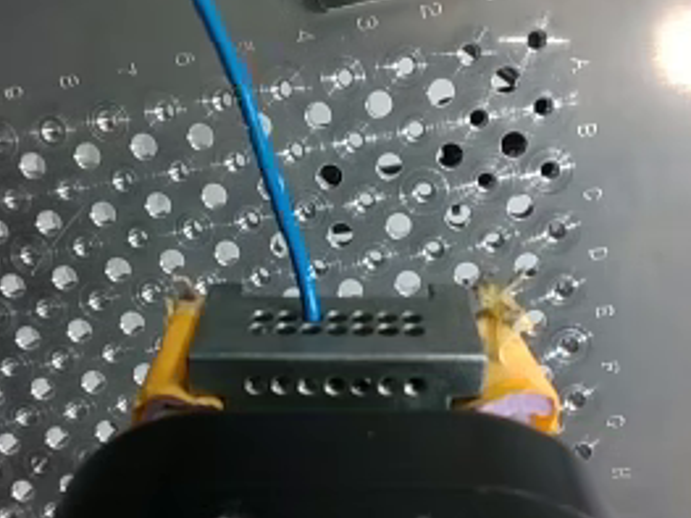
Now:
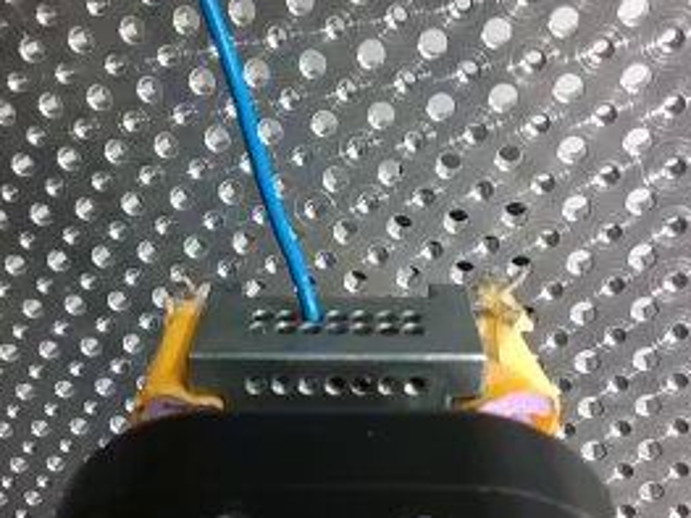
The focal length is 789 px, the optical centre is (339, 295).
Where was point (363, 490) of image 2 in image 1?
on the gripper
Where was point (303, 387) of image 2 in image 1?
moved
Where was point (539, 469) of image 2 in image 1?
on the gripper
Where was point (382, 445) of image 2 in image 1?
on the gripper
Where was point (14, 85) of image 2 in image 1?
out of view
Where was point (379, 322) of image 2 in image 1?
on the gripper
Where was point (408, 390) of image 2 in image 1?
moved
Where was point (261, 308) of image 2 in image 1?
on the gripper
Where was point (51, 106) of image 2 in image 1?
out of view
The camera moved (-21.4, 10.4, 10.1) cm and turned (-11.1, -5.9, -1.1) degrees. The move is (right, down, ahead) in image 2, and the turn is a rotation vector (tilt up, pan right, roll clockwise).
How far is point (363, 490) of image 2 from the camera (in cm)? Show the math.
Match in image 1: it moves with the camera, so can't triangulate
Depth ≈ 7.8 cm
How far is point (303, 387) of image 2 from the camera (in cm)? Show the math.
Match in image 1: it moved, so can't triangulate
Depth ≈ 11.1 cm
